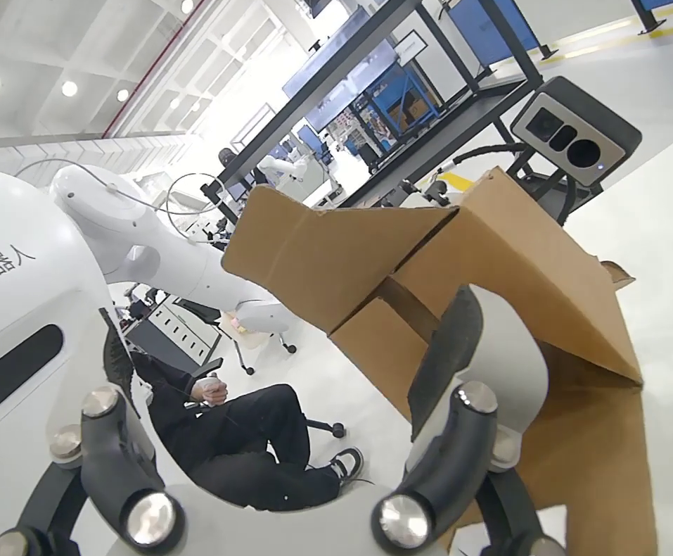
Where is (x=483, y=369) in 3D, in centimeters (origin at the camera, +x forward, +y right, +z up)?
(8.5, 3.4, -2.2)

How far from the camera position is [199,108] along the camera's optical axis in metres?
4.993

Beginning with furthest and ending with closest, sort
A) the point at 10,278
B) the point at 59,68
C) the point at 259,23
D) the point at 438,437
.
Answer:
the point at 259,23 > the point at 59,68 > the point at 10,278 > the point at 438,437

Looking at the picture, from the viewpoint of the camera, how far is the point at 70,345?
0.211m

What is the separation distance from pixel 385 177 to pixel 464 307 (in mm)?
968

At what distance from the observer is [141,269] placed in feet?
1.345

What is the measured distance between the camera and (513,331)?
0.298 ft

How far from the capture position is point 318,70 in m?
0.747

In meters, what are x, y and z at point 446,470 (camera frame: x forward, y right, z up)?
(0.068, 0.021, -0.038)

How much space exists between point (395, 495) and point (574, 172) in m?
0.248

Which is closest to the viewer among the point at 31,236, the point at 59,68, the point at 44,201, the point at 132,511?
the point at 132,511

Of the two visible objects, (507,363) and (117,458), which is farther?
(507,363)

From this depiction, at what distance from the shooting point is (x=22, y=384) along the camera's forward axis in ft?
0.576

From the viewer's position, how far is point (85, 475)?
0.200 ft

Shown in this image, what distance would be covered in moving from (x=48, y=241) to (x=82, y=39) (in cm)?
511.2

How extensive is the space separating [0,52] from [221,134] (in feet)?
9.192

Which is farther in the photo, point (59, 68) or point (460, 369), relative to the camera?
point (59, 68)

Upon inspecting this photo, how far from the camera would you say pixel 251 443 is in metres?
0.971

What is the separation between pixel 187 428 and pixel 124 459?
103.9cm

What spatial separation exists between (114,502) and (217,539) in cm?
2.2

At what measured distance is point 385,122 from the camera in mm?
3037

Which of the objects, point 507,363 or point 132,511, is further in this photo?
point 507,363

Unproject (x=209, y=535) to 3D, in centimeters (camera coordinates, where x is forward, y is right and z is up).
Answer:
(5.1, -2.0, -4.1)
